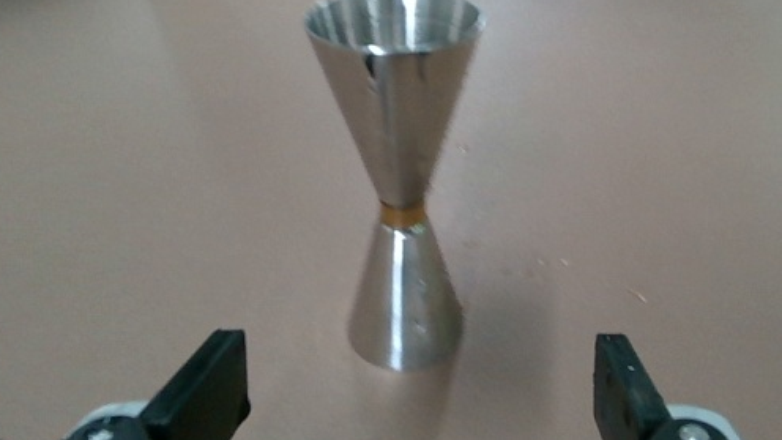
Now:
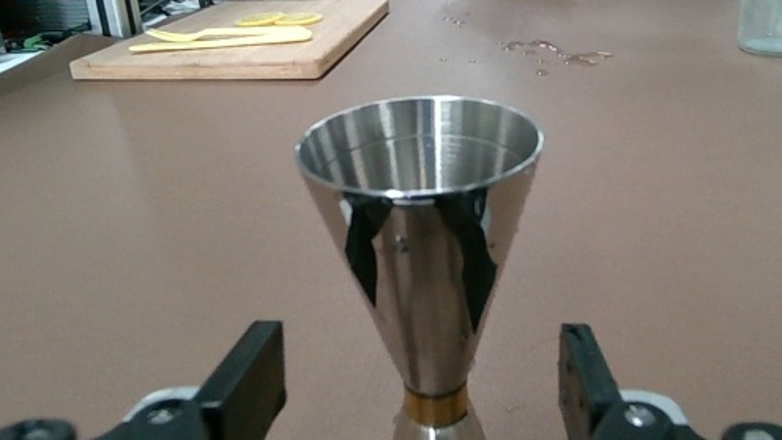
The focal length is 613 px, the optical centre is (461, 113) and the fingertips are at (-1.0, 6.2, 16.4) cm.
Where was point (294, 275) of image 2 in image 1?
[304, 141]
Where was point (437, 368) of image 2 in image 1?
[400, 185]
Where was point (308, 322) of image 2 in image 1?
[315, 177]
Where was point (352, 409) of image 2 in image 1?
[345, 236]
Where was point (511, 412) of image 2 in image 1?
[470, 246]
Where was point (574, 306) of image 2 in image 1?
[536, 178]
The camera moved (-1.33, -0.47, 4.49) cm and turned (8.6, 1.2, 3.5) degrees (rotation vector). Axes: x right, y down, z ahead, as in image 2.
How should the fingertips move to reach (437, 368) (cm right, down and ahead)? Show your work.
In image 1: (400, 185)
Lens distortion: small
Without the rotation = (400, 185) rotated by (-8.6, -1.2, -3.5) degrees = (392, 285)
Disparity in y = 285 − 368 = -83 px
Pixels from centre = 285 − 113 = 172 px
Depth = (focal length × move down − pixels from centre × move ahead) / disparity = (613 × (-0.47) − 172 × 4.49) / (-83) = (-288.11 − 772.28) / (-83) = -1060.39 / (-83) = 12.8 cm
Right of the camera = (x − centre x) × depth / focal length = (437 − 461) × 12.8 / 613 = -0.5 cm
Down from the camera = (y − centre y) × depth / focal length = (368 − 113) × 12.8 / 613 = 5.3 cm
From the fingertips = (right, down, depth) − fingertips = (-0.5, 5.3, 12.8) − (-1.0, 6.2, 16.4) = (0.5, -0.9, -3.6) cm
Between the fingers? maybe
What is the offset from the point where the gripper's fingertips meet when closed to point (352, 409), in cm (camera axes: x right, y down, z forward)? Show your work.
In image 1: (345, 236)
Lens distortion: small
Without the rotation = (345, 236) rotated by (-8.6, -1.2, -3.5) degrees = (337, 344)
Disparity in y = 344 − 409 = -65 px
Pixels from centre = 344 − 113 = 231 px
Depth = (focal length × move down − pixels from centre × move ahead) / disparity = (613 × (-0.47) − 231 × 4.49) / (-65) = (-288.11 − 1037.19) / (-65) = -1325.3 / (-65) = 20.4 cm
Right of the camera = (x − centre x) × depth / focal length = (352 − 461) × 20.4 / 613 = -3.6 cm
Down from the camera = (y − centre y) × depth / focal length = (409 − 113) × 20.4 / 613 = 9.9 cm
From the fingertips = (right, down, depth) − fingertips = (-3.6, 9.9, 20.4) − (-1.0, 6.2, 16.4) = (-2.6, 3.7, 4.0) cm
Between the fingers? no
